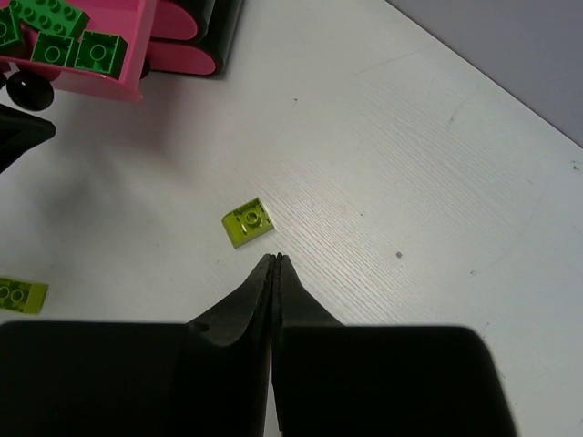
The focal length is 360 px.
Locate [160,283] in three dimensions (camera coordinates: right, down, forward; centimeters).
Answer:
(-13.9, 6.3, 37.8)

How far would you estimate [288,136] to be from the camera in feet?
1.316

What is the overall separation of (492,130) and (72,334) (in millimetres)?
437

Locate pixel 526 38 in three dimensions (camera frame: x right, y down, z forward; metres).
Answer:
(0.219, -0.173, 0.330)

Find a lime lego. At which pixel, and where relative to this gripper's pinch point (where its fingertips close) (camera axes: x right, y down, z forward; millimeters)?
(250, 222), offset (-37, -18, 222)

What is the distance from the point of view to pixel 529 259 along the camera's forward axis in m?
0.351

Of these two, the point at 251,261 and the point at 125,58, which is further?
the point at 251,261

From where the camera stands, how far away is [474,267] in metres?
0.354

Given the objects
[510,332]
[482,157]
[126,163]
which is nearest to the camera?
[510,332]

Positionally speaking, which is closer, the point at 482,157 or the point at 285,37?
the point at 482,157

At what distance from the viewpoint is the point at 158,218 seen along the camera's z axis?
39.3 cm

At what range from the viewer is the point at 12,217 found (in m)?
0.409

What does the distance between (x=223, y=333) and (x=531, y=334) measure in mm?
369

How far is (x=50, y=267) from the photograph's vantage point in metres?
0.392

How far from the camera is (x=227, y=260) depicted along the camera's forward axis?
1.236 ft

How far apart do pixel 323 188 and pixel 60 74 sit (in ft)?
0.828

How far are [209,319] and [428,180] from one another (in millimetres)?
344

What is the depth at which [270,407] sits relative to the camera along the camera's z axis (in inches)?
2.54
